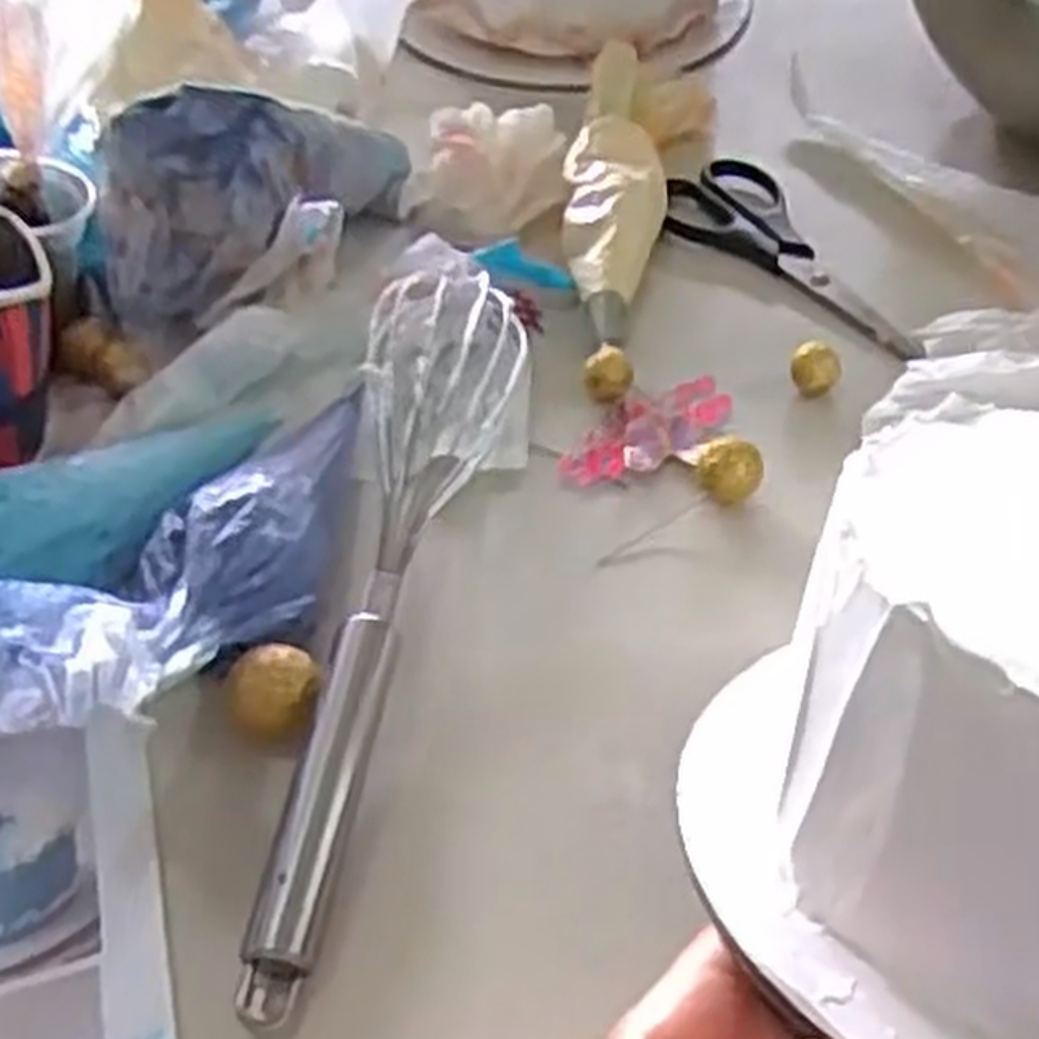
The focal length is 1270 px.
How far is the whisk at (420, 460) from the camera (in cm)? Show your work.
Opposite edges: (449, 246), (289, 1021)
Real span ≈ 24.5 cm
Apparent span = √((449 - 289)² + (1021 - 246)²) = 791 px
Depth = focal length · real span / apparent span = 1270 · 24.5 / 791 = 39.3 cm
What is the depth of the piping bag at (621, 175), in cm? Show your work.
Opposite edges: (621, 41), (609, 344)
Real span ≈ 12.9 cm
Apparent span = √((621 - 609)² + (344 - 41)²) = 303 px
Depth = focal length · real span / apparent span = 1270 · 12.9 / 303 = 54.1 cm
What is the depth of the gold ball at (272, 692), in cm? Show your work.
Opposite edges: (272, 643), (272, 742)
Real span ≈ 2.8 cm
Apparent span = 742 - 643 = 99 px
Depth = focal length · real span / apparent span = 1270 · 2.8 / 99 = 35.9 cm
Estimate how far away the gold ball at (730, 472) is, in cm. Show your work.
Opposite edges: (729, 436), (730, 507)
Real span ≈ 2.5 cm
Apparent span = √((730 - 729)² + (507 - 436)²) = 71 px
Depth = focal length · real span / apparent span = 1270 · 2.5 / 71 = 44.7 cm
